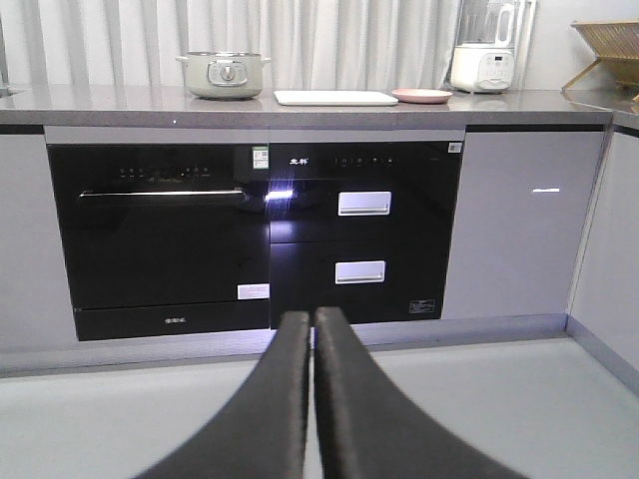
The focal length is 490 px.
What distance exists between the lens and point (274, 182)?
1.453 m

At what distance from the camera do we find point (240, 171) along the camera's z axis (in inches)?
56.08

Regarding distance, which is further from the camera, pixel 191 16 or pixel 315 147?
pixel 191 16

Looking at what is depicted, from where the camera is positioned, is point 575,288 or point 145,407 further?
point 575,288

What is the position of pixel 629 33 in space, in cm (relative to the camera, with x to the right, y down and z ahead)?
(115.6, -66.9, 177.6)

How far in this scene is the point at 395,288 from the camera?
5.423 ft

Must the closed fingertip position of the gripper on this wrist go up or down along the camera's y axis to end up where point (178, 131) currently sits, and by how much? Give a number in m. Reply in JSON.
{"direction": "up", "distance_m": 0.272}

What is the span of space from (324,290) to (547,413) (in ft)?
2.417

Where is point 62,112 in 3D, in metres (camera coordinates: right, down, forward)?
(-0.637, -0.279, 1.292)

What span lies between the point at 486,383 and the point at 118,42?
5.761ft

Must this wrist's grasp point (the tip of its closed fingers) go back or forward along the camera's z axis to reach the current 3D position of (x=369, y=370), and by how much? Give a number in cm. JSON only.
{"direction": "back", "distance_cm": 3.3}

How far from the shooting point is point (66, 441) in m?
1.300

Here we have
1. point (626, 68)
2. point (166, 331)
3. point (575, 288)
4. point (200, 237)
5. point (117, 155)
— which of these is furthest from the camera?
point (626, 68)

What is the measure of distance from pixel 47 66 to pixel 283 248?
1131 millimetres

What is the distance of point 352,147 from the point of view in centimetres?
145.0

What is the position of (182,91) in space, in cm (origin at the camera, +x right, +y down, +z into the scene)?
(-44.2, -45.2, 174.5)

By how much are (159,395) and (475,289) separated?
3.543 ft

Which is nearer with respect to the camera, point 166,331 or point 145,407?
point 145,407

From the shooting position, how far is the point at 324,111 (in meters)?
1.414

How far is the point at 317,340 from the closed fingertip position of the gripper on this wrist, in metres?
0.019

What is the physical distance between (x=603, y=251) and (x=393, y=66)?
3.361ft

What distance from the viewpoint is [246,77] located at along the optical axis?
5.014ft

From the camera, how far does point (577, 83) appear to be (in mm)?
2119

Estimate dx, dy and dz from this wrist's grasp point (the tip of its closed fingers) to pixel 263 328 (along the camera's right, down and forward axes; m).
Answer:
(-0.147, 0.332, 1.508)

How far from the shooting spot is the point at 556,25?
203.6cm

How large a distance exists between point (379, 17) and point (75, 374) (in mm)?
1678

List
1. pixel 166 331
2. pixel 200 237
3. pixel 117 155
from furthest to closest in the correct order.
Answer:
pixel 166 331
pixel 200 237
pixel 117 155
